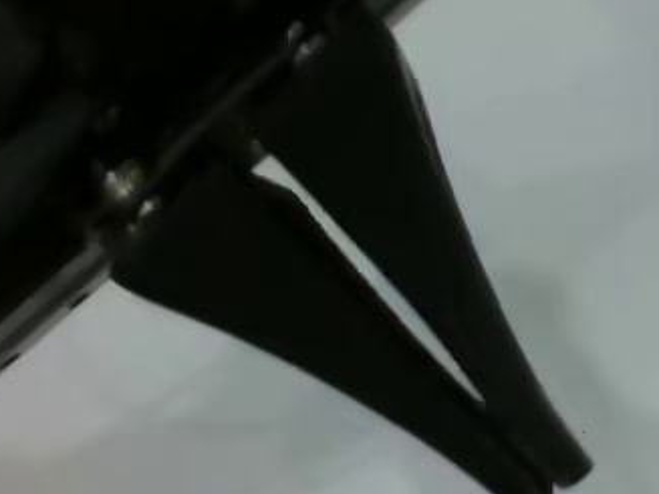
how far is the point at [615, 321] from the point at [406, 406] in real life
Around 19.9 cm, point to point.
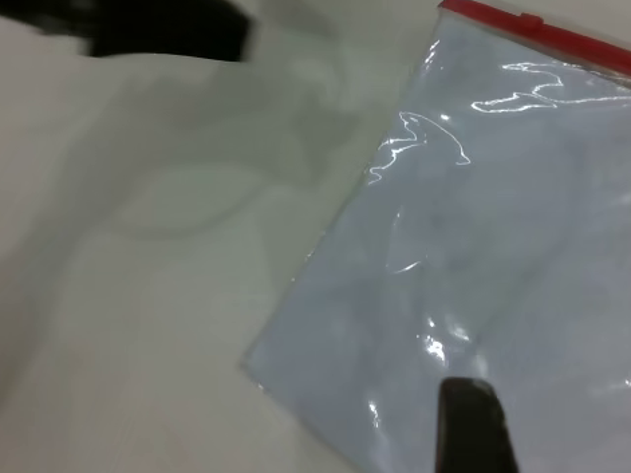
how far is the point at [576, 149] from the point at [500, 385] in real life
Around 11.8 cm, point to point.
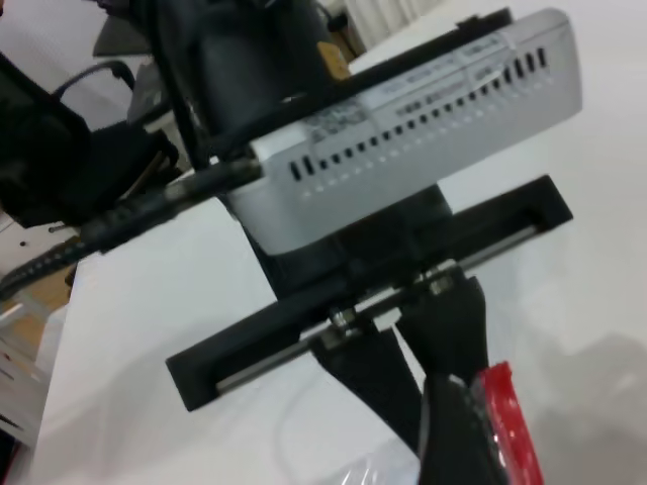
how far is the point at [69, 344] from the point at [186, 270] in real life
Around 14.0 cm, point to point.
